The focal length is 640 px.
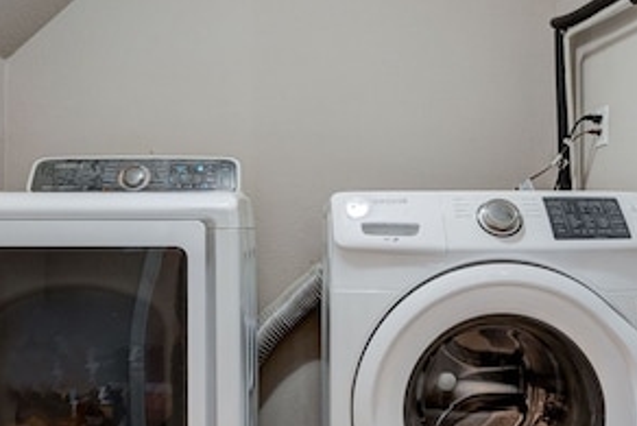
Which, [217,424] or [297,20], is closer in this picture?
[217,424]

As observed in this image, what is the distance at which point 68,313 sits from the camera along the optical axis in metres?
1.18

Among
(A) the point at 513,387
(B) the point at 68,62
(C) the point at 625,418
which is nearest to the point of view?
(C) the point at 625,418

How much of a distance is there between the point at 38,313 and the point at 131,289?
0.18m

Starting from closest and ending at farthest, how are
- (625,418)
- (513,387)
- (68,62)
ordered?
(625,418) < (513,387) < (68,62)

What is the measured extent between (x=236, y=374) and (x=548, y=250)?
62 centimetres

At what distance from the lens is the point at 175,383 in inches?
46.0

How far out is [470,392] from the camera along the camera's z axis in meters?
1.33

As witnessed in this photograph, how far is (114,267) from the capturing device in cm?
117

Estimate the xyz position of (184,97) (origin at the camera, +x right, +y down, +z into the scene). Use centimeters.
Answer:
(-42, -35, 199)

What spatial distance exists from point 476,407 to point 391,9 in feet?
4.15

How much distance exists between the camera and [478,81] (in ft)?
6.72

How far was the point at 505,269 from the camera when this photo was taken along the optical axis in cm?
115

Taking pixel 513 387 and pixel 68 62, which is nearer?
pixel 513 387

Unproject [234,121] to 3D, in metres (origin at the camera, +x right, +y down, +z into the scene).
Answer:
(-0.26, -0.28, 1.99)

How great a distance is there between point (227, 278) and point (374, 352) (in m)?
0.30

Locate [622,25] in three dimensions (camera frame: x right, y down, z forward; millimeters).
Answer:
(780, -476, 1679)

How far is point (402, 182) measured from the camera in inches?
79.3

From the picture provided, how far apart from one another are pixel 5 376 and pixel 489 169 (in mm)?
1491

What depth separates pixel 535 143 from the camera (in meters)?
2.06

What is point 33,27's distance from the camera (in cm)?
195

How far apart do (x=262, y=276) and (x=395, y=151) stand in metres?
0.57
